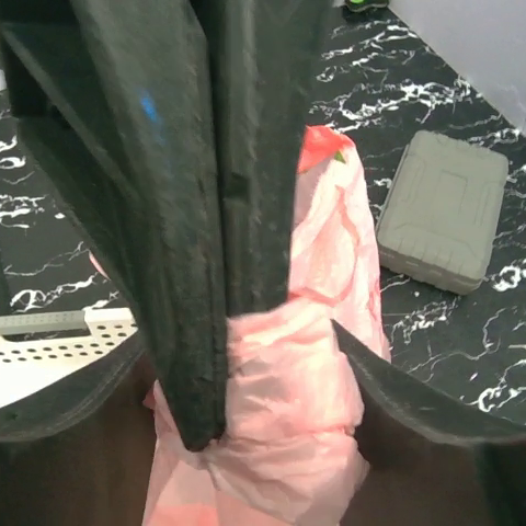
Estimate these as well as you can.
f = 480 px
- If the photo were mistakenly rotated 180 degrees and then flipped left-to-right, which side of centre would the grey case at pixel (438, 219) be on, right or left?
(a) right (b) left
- a
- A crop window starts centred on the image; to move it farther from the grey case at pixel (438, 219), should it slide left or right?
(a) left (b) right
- a
